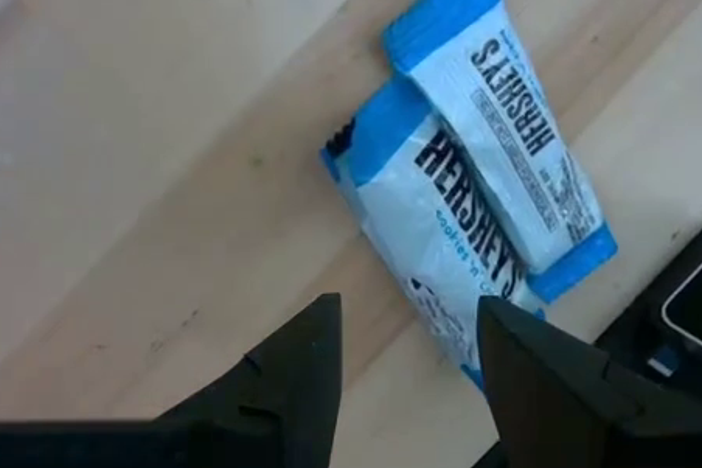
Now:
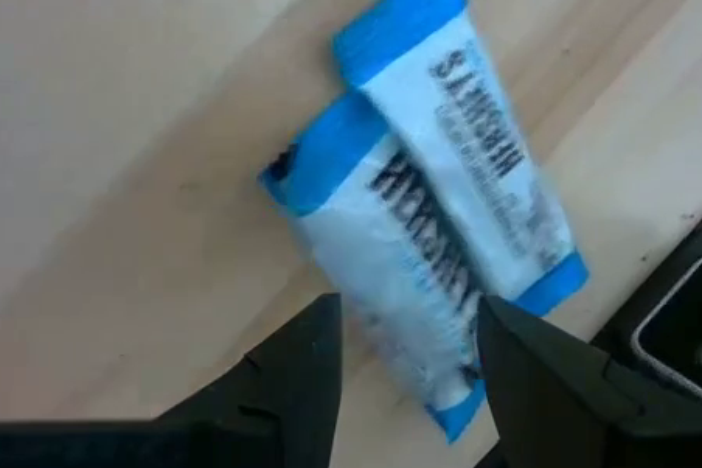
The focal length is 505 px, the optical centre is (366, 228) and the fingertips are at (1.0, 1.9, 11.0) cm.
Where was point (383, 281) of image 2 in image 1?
[425, 248]
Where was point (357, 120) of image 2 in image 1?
[404, 102]
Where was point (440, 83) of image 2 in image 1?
[476, 69]
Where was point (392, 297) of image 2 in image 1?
[432, 263]
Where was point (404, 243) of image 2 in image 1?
[444, 213]
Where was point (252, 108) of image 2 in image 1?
[313, 92]
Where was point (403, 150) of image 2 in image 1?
[443, 129]
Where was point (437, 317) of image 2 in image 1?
[473, 283]
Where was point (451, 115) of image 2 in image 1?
[486, 98]
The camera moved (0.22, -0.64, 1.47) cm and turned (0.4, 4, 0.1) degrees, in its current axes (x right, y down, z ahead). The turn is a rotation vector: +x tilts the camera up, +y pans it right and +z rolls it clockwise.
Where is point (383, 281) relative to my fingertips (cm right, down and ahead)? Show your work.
In image 1: (425, 248)
Lens distortion: small
With the camera's turn undone = (425, 248) rotated by (-0.4, -4, -0.1) degrees = (390, 251)
Disparity in y = 251 − 281 = -30 px
Pixels from centre = 251 − 228 = 23 px
Depth = (focal length × move down − pixels from centre × move ahead) ÷ disparity = (505 × (-0.64) − 23 × 1.47) ÷ (-30) = (-323.2 − 33.81) ÷ (-30) = -357.01 ÷ (-30) = 11.9 cm
Right of the camera = (x − centre x) × depth ÷ focal length = (383 − 366) × 11.9 ÷ 505 = 0.4 cm
Down from the camera = (y − centre y) × depth ÷ focal length = (281 − 228) × 11.9 ÷ 505 = 1.2 cm
Offset = (right, down, depth) − fingertips = (0.4, 1.2, 11.9) − (1.0, 1.9, 11.0) = (-0.6, -0.7, 0.9) cm
Between the fingers? maybe
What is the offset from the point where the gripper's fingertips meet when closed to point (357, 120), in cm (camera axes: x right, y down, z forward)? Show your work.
In image 1: (404, 102)
Lens distortion: small
With the camera's turn undone = (404, 102) rotated by (-0.4, -4, -0.1) degrees = (368, 106)
Disparity in y = 106 − 120 = -14 px
Pixels from centre = 106 − 228 = -122 px
Depth = (focal length × move down − pixels from centre × move ahead) ÷ disparity = (505 × (-0.64) − (-122) × 1.47) ÷ (-14) = (-323.2 − (-179.34)) ÷ (-14) = -143.86 ÷ (-14) = 10.3 cm
Right of the camera = (x − centre x) × depth ÷ focal length = (357 − 366) × 10.3 ÷ 505 = -0.2 cm
Down from the camera = (y − centre y) × depth ÷ focal length = (120 − 228) × 10.3 ÷ 505 = -2.2 cm
Offset = (right, down, depth) − fingertips = (-0.2, -2.2, 10.3) − (1.0, 1.9, 11.0) = (-1.2, -4.1, -0.7) cm
Between the fingers? no
